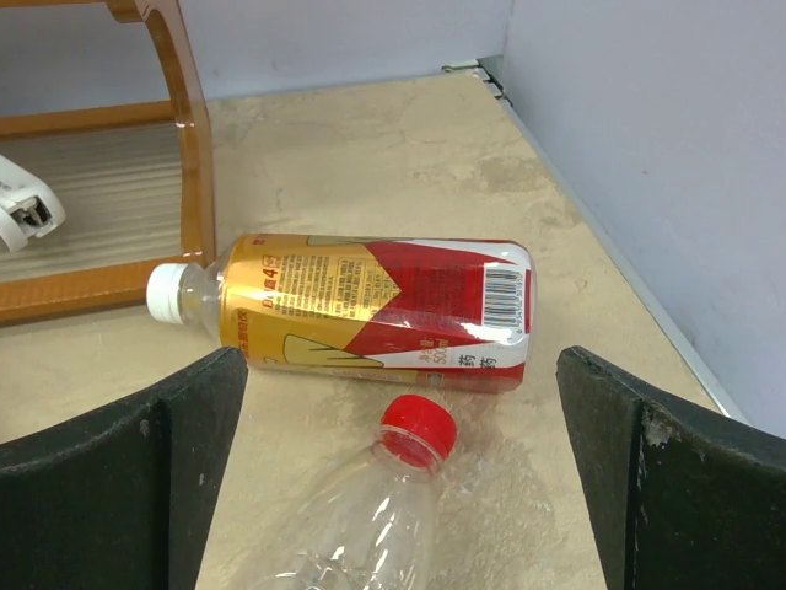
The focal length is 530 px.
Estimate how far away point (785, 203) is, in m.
0.27
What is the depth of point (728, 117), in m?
0.29
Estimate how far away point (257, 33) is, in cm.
43.7
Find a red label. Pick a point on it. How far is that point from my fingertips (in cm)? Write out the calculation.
Where the fingertips would meet: pixel (399, 358), depth ≈ 15.0 cm
Red label: pixel (434, 289), depth ≈ 22.8 cm
Ahead = object depth - fingertip depth = 22.8 - 15.0 = 7.8 cm
Right of the fingertips ≈ 1.4 cm
Down from the fingertips ≈ -2.1 cm
Distance = √(ahead² + right² + down²) = √(7.8² + 1.4² + (-2.1)²) = 8.2 cm
